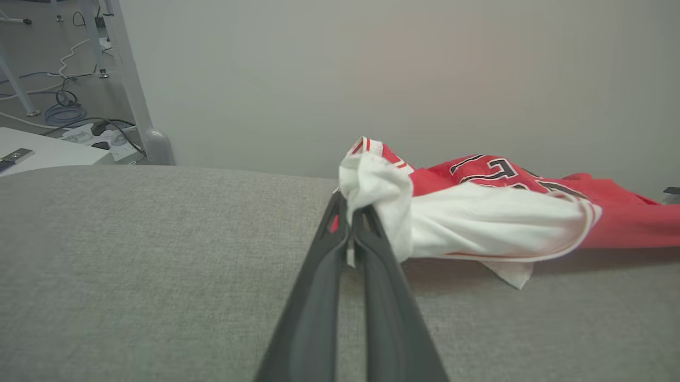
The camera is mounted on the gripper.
Does the spot at pixel (x=129, y=246) or the spot at pixel (x=67, y=68) sit farther from the camera?
The spot at pixel (x=67, y=68)
Does the spot at pixel (x=81, y=136) or the spot at pixel (x=247, y=327) sit farther from the camera?
The spot at pixel (x=81, y=136)
Does the spot at pixel (x=243, y=110) or the spot at pixel (x=198, y=303) sit farther from the camera?
The spot at pixel (x=243, y=110)
Tell me the distance between the spot at pixel (x=67, y=68) and the spot at pixel (x=498, y=340).
171.1 centimetres
Find the depth of the spot at pixel (x=498, y=340).
14.8 centimetres
